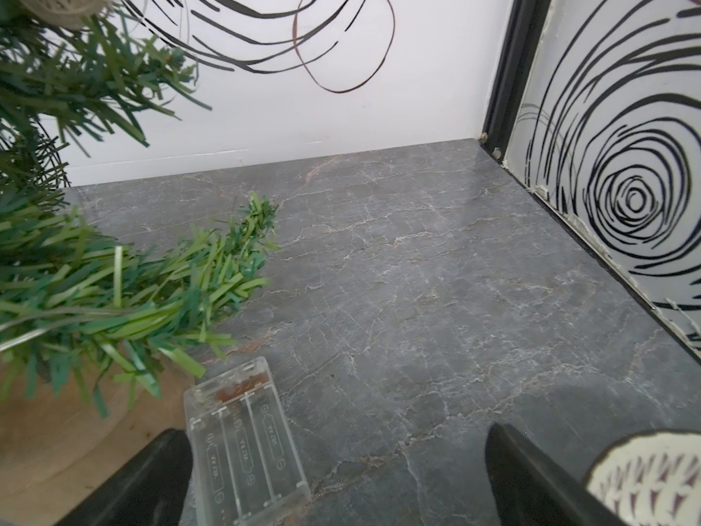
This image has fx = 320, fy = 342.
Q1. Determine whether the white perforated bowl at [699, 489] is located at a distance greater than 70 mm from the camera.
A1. Yes.

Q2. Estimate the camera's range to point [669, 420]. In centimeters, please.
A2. Approximately 19 cm.

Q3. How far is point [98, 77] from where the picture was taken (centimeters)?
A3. Approximately 10 cm.

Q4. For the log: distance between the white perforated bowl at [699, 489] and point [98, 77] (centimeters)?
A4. Approximately 26 cm.

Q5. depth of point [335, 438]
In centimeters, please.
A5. Approximately 18 cm.

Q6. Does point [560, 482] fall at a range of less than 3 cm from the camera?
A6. No.

